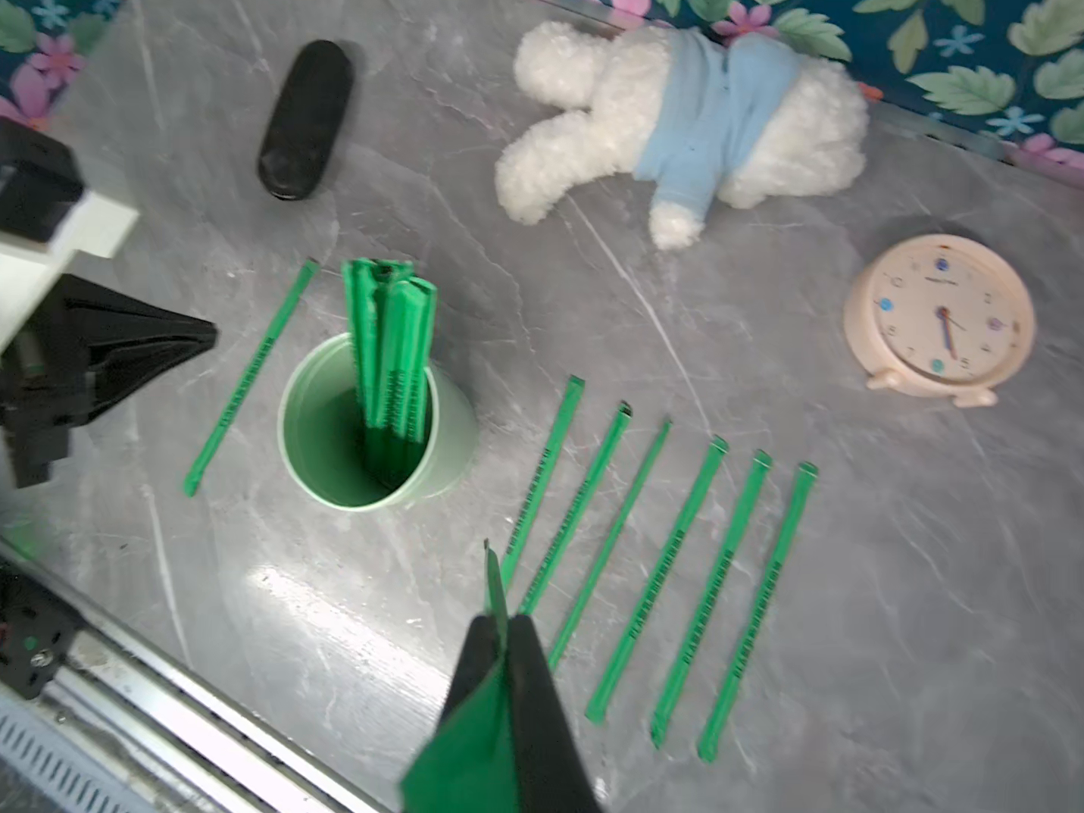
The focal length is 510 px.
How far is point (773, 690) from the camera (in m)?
0.40
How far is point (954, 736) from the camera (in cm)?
38.0
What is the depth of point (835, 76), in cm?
38.6
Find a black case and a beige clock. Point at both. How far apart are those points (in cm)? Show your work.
Black case: at (305, 120), depth ≈ 51.1 cm
Beige clock: at (941, 321), depth ≈ 41.3 cm
Offset in the image plane ≈ 58.3 cm
Depth offset = 51.1 − 41.3 = 9.8 cm
Distance = √(offset in the image plane² + depth offset²) = √(58.3² + 9.8²) = 59.1 cm
